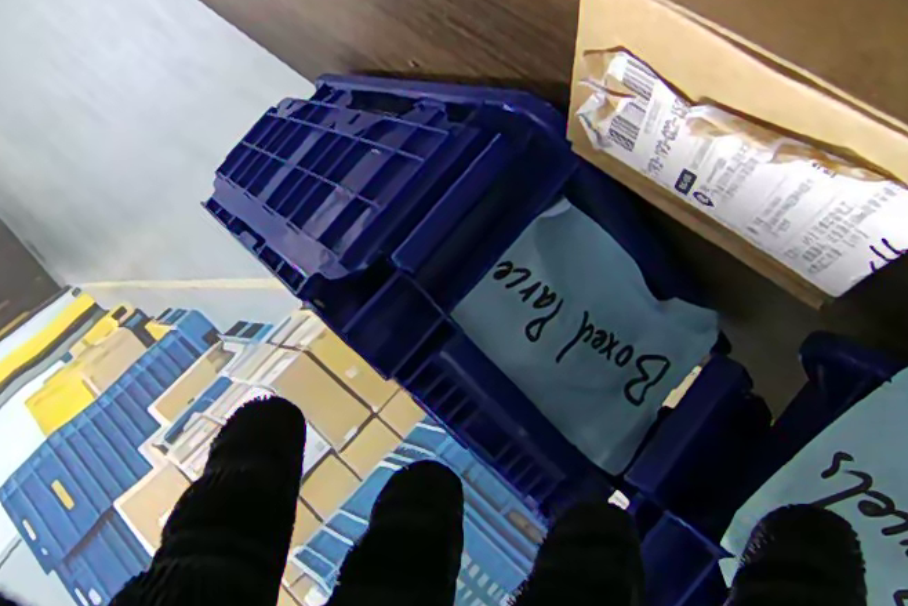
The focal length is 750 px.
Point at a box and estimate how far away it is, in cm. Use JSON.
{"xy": [872, 100], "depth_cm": 16.2}
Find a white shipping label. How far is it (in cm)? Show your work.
Position in the image: (817, 210)
Opposite edges: (590, 98), (898, 256)
Apparent span = √((898 − 590)² + (256 − 98)²) = 346 px
True span ≈ 9.5 cm
Depth = focal length × true span ÷ apparent span = 750 × 9.5 ÷ 346 = 20.6 cm
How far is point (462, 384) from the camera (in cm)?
33.8
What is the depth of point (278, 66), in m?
0.778
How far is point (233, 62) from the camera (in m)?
0.808
